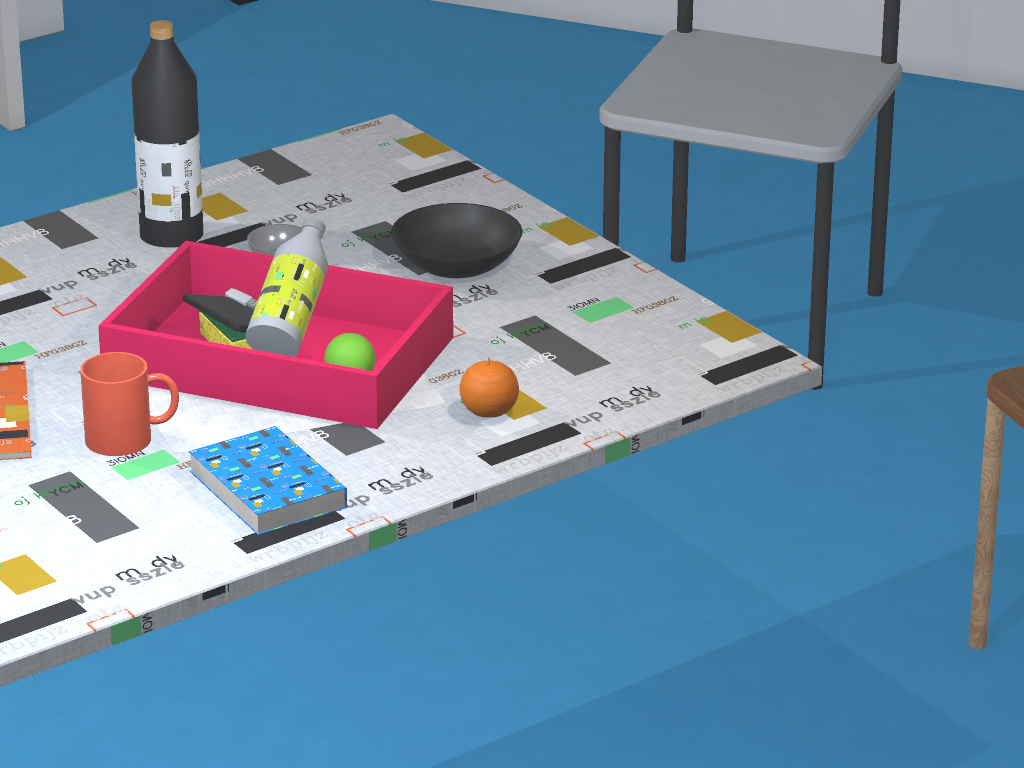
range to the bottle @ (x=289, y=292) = 4.30 meters
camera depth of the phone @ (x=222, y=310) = 4.38 meters
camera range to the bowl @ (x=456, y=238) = 4.71 meters
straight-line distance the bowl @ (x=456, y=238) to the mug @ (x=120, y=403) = 0.71 meters
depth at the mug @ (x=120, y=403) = 4.17 meters
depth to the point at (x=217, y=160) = 6.77 meters
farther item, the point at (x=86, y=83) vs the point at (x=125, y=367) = the point at (x=86, y=83)
